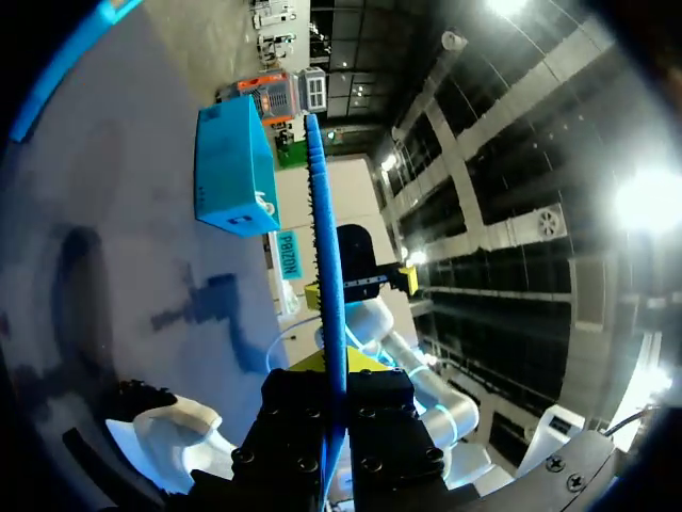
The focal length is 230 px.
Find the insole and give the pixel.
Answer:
[325,245]

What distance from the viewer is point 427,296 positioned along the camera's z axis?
6690mm

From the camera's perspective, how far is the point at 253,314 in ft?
2.247

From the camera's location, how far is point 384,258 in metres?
2.498

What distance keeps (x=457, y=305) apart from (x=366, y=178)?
464.0cm

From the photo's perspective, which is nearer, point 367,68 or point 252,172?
point 252,172

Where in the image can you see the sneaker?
[176,437]

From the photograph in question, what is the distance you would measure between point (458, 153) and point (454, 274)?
126.90 inches

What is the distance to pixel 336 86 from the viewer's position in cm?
542.0

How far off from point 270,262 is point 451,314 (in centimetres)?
566.8

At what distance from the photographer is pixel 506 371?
12.294ft

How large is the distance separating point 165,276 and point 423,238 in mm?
6903

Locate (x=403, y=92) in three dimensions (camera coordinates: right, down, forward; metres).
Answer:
(2.185, -5.737, 5.853)

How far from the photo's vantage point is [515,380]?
11.329ft

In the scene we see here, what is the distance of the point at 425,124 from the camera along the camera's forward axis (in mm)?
5474

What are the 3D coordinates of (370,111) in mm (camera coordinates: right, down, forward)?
(1105, -5290, 6653)

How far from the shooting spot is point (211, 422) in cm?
12.7

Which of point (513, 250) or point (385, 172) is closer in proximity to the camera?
point (513, 250)

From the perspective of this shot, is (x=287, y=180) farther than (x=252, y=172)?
Yes
